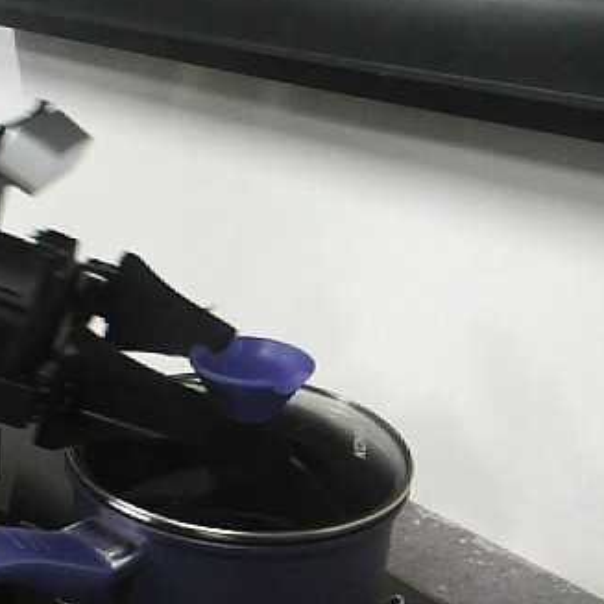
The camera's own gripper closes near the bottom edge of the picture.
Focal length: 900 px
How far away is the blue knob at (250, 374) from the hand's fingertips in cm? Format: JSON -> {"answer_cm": 31.2}
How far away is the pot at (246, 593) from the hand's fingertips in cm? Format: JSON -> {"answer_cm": 28.0}
